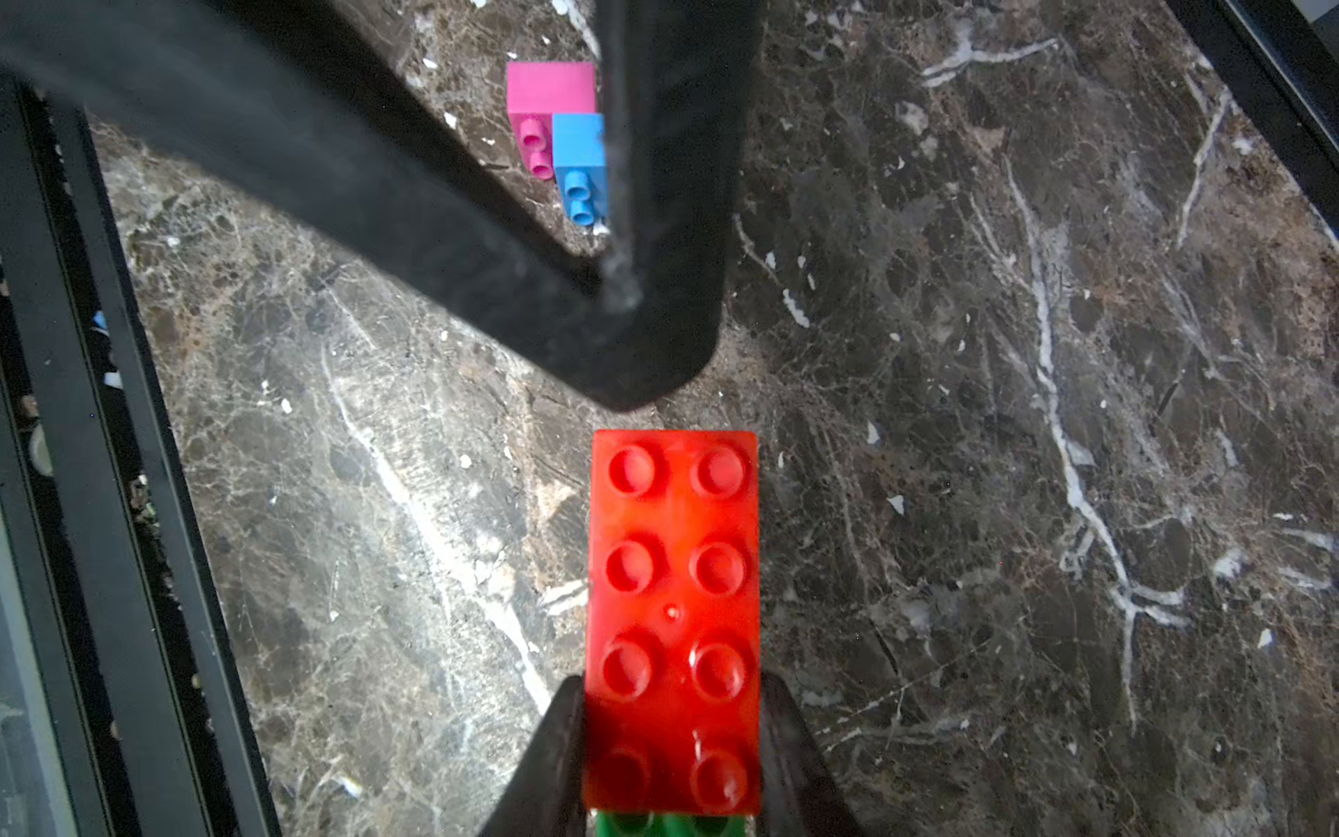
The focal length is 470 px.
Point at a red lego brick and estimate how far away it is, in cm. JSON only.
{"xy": [671, 617], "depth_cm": 7.7}
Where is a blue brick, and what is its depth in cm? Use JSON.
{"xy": [579, 129], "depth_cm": 16.8}
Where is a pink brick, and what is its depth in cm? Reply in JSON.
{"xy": [551, 88], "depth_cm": 16.9}
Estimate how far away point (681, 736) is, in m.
0.074
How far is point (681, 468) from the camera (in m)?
0.079
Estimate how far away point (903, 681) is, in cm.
18.3
